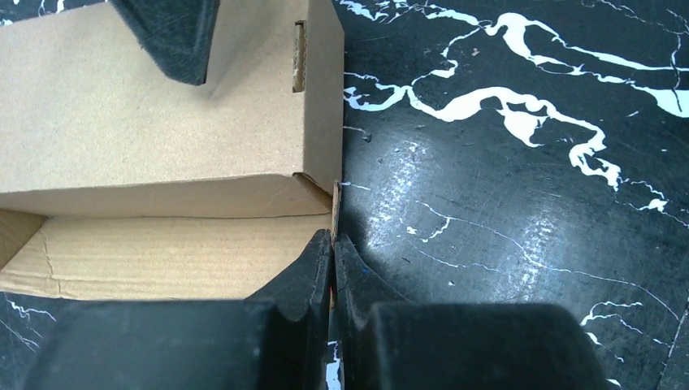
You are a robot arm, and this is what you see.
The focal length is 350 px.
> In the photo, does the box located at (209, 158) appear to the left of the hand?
Yes.
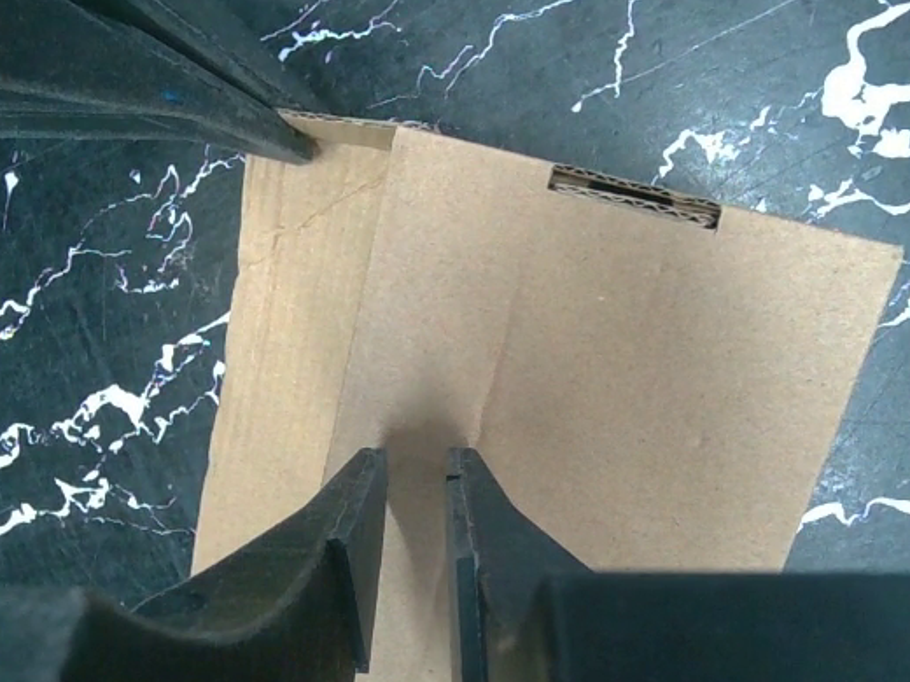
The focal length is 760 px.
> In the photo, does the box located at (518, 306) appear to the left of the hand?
No.
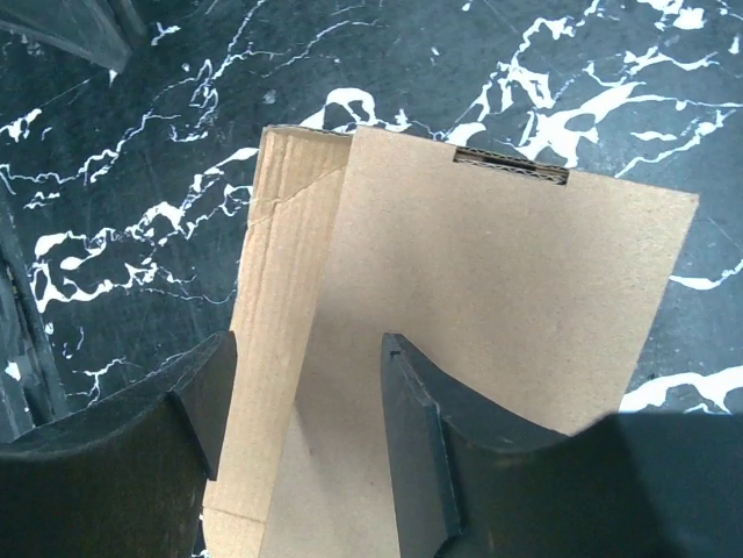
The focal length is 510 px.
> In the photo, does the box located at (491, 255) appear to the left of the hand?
No.
